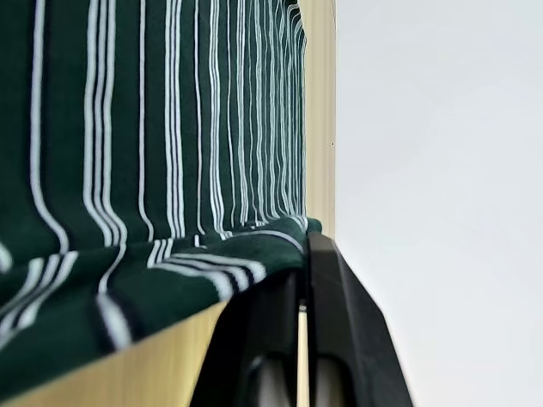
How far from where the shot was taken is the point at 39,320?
0.07 metres

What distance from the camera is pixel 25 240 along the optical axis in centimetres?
7.8

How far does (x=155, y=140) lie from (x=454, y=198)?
0.62m

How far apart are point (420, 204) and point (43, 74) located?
641 millimetres

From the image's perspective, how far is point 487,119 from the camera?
0.55 metres

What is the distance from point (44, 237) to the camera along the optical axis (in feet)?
0.27

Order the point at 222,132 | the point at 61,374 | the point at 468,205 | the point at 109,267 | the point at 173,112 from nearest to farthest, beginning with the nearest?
the point at 61,374, the point at 109,267, the point at 173,112, the point at 222,132, the point at 468,205

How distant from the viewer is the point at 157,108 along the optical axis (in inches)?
4.94

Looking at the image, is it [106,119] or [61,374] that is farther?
[106,119]

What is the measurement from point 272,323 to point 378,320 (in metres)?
0.03

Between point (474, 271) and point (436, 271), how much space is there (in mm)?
72

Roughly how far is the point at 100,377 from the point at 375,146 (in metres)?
0.63

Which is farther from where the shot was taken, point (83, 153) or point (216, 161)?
point (216, 161)

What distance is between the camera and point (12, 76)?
0.07 m

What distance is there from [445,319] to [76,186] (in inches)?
27.10

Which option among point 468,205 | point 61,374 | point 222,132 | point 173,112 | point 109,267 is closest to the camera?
point 61,374

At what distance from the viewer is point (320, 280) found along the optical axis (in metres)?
0.07

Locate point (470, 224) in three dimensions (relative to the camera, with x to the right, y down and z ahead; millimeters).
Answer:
(421, 45, 546)

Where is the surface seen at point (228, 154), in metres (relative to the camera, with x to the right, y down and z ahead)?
(-0.031, -0.035, 0.193)

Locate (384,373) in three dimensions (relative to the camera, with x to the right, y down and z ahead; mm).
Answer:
(23, 35, 52)

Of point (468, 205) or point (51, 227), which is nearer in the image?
point (51, 227)

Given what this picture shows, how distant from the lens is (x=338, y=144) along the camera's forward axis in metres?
0.63

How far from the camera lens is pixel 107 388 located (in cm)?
11.0
